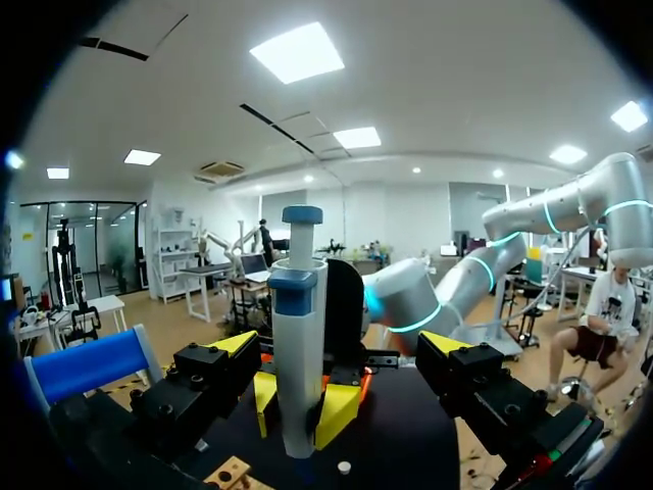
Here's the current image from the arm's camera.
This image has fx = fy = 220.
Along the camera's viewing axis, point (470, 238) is 440.2 cm out.
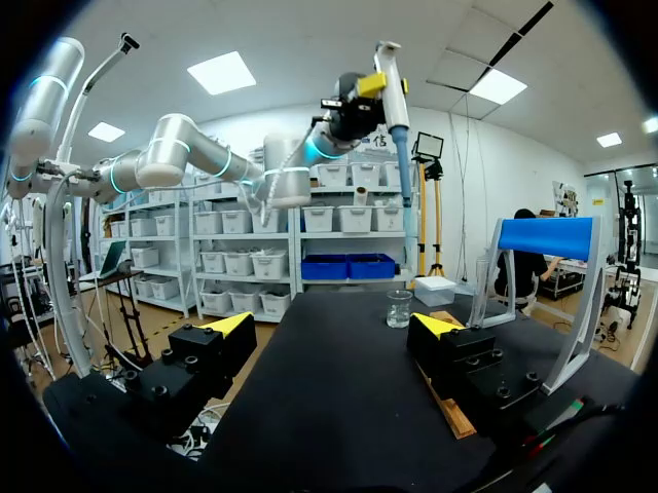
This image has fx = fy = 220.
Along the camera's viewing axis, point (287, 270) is 212.0 cm out.
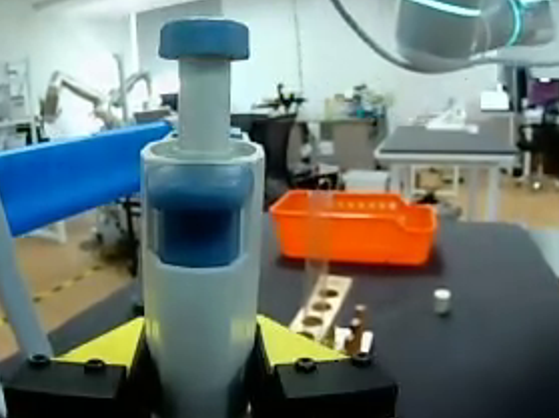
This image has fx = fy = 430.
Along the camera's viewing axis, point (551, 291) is 55.8 cm out.
